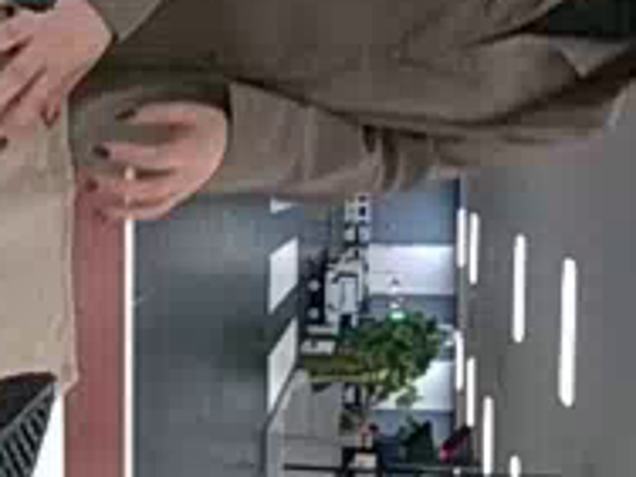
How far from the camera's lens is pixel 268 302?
22.383 ft

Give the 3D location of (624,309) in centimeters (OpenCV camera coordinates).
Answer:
(209.2, 48.4, 496.0)

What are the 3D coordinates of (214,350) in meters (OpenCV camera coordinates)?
(-0.662, 0.716, 4.827)

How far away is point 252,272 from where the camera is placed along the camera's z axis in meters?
5.957

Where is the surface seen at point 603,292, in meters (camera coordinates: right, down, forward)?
(2.143, 0.404, 5.440)

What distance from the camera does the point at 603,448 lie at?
5388 mm

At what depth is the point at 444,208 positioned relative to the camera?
423.92 inches

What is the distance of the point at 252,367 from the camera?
6034 mm

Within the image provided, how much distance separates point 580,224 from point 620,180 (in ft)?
3.762

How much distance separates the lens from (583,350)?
19.597ft

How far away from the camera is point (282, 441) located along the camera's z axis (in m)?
7.021

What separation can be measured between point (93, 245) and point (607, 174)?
3997mm

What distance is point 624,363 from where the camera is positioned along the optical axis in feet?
16.235

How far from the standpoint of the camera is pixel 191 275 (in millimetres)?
4239
